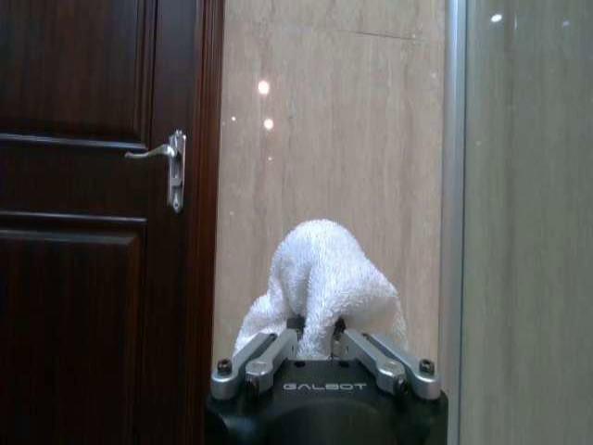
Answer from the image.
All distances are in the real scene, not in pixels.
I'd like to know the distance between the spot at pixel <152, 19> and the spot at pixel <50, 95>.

28 cm

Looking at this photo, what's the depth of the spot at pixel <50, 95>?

71 cm

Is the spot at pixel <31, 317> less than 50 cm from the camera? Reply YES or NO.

NO

